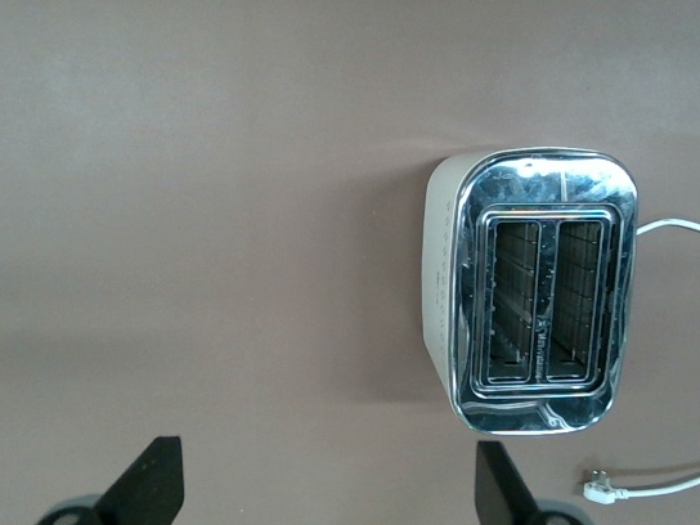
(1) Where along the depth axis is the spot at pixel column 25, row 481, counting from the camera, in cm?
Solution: 63.0
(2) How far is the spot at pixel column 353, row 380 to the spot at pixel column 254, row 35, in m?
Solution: 0.407
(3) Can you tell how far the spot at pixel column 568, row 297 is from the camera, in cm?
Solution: 45.7
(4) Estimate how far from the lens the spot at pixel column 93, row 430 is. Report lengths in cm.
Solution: 61.8
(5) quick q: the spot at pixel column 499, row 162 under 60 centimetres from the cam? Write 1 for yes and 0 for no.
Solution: 1
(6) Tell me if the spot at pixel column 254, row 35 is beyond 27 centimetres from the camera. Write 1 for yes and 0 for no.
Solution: 1
